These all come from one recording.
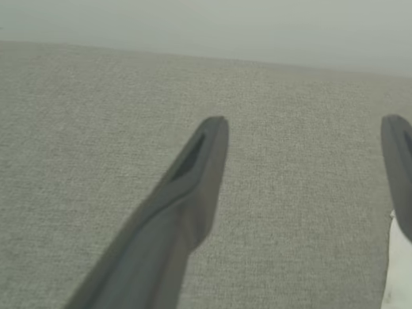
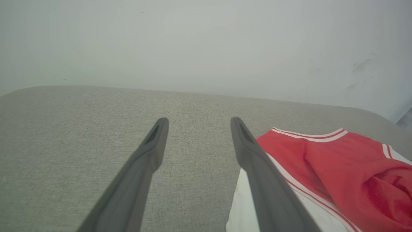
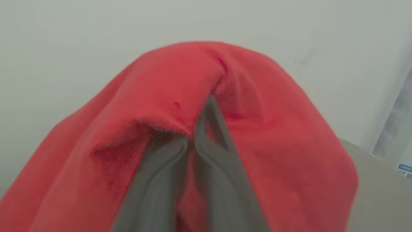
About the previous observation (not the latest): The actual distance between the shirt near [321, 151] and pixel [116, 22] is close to 56.8 cm.
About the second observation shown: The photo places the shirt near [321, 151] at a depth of 22.7 cm.
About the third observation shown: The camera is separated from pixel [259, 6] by 62.3 cm.
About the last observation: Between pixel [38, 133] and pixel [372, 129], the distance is 96.8 cm.
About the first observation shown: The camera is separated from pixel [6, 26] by 62.7 cm.
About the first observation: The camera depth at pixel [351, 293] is 20.4 cm.
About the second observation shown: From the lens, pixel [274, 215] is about 5.4 cm away.
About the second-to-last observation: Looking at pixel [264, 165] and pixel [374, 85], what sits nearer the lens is pixel [264, 165].
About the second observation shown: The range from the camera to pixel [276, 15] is 47.8 cm.
